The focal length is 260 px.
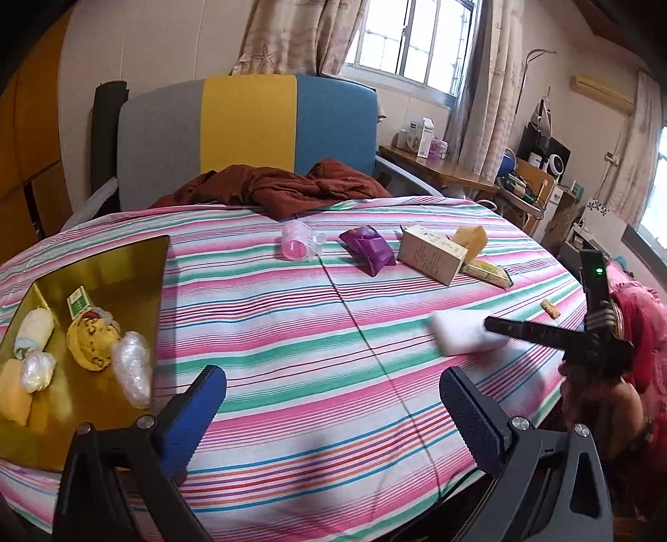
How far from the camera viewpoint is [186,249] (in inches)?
13.47

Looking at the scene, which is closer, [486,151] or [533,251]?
[533,251]

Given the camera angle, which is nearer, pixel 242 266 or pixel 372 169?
pixel 242 266

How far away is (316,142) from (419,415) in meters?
1.030

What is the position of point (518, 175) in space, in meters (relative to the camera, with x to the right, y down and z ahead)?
(1.593, -0.995, 1.588)

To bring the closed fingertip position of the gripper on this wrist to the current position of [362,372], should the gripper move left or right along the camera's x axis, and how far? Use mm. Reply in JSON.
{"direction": "right", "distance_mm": 29}

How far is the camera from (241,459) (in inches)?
5.96

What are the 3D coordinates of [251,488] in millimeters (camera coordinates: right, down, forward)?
(-57, 140, 136)

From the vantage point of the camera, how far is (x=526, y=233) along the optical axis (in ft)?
5.680

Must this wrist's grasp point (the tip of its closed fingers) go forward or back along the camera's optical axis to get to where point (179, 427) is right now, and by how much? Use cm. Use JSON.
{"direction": "back", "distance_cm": 6.4}

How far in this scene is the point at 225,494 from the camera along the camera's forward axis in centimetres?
12.7

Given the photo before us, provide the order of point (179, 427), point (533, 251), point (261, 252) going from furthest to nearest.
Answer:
point (533, 251) > point (261, 252) > point (179, 427)

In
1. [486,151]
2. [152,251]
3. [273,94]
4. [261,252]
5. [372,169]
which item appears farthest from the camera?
[486,151]

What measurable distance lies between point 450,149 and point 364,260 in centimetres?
159.2

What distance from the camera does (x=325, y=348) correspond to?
0.793 feet

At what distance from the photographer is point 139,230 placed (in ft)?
1.246

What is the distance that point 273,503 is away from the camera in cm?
13.1

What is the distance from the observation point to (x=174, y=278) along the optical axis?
0.869 feet

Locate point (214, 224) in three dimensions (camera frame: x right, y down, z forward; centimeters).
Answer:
(-20.7, -11.9, 40.9)

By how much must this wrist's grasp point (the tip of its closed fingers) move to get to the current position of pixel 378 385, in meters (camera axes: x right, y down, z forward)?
(0.042, 0.049, 0.085)

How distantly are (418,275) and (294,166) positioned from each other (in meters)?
0.799

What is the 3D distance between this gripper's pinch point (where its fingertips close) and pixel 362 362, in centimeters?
11.1

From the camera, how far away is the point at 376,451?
6.62 inches

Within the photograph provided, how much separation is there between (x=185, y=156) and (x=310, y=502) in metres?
1.068

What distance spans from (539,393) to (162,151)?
122.8cm

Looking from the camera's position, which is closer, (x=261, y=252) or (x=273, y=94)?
(x=261, y=252)

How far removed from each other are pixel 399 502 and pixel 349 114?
1200 mm
